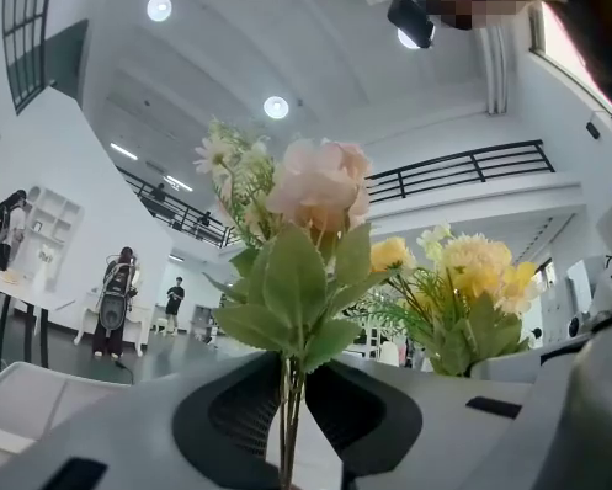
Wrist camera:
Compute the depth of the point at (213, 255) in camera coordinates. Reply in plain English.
It's roughly 501 cm from the lens.

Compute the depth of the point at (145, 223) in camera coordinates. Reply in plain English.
It's roughly 261 cm from the lens.

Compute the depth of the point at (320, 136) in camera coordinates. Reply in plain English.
It's roughly 491 cm from the lens.

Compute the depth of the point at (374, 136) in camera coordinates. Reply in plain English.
It's roughly 459 cm from the lens.

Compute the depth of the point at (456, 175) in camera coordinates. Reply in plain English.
It's roughly 247 cm from the lens.

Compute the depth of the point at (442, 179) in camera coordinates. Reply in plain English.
It's roughly 259 cm from the lens.

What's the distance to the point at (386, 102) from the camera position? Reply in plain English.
Close to 376 cm.

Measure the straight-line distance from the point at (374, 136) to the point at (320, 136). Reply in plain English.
The distance is about 147 cm.

